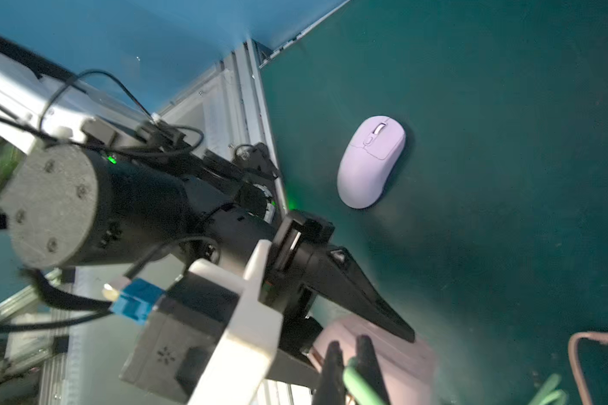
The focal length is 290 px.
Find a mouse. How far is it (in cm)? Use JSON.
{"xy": [376, 144], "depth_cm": 34.1}
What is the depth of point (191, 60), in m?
0.55
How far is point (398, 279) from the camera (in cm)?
32.1
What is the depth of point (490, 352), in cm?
26.8
